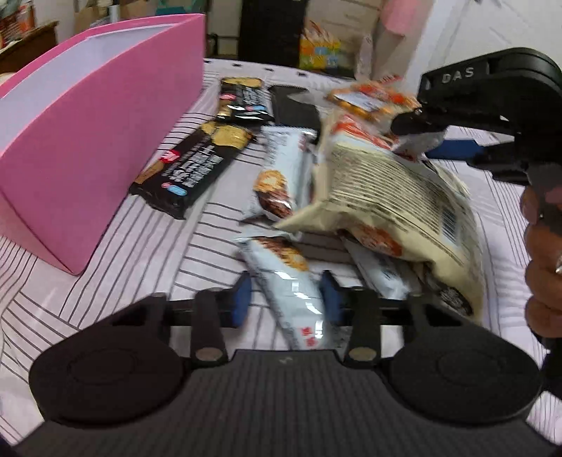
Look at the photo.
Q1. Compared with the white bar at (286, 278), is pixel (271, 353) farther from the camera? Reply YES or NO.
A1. NO.

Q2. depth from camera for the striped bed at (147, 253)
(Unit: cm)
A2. Approximately 16.4 centimetres.

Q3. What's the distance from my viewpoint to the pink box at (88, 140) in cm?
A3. Approximately 12.7 centimetres.

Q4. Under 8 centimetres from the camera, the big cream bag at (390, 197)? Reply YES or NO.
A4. NO.

